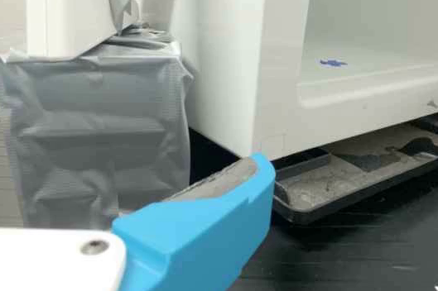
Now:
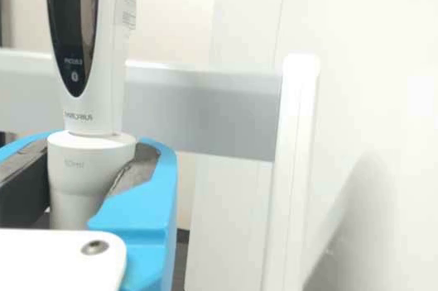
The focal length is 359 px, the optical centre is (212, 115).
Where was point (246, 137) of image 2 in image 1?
out of view
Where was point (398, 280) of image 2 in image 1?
out of view
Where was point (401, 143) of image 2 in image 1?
out of view
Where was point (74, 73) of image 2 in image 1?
out of view
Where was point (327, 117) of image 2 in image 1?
out of view
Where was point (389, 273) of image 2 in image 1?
out of view
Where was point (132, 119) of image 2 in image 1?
out of view
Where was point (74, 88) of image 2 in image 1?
moved
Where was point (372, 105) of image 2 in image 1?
out of view
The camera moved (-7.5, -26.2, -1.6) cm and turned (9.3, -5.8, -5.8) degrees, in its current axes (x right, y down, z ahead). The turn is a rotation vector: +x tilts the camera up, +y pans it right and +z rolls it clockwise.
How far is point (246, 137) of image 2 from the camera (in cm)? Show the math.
Same point in image 1: out of view, so can't triangulate
Depth ≈ 20.7 cm
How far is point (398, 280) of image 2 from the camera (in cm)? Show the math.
Same point in image 1: out of view, so can't triangulate
Depth ≈ 22.5 cm
